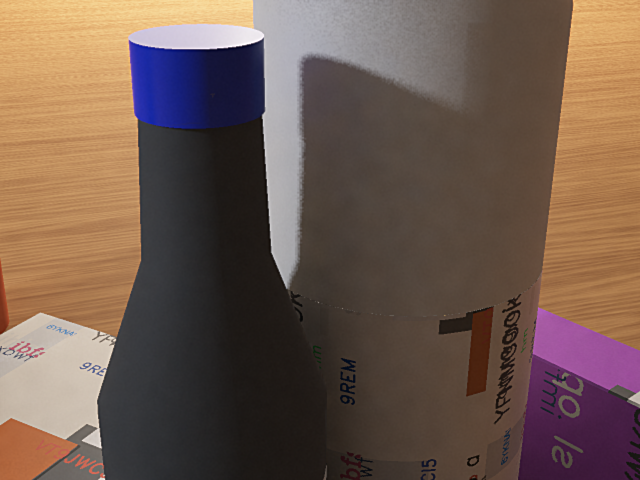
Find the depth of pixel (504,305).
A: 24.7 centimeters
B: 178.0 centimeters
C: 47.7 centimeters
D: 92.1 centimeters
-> A: 24.7 centimeters
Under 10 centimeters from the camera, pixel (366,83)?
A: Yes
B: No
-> B: No
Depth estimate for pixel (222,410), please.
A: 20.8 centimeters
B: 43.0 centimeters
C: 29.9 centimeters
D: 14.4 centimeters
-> A: 20.8 centimeters
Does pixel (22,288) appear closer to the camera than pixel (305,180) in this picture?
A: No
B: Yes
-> A: No
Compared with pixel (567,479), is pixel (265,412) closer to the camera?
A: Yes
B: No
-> A: Yes
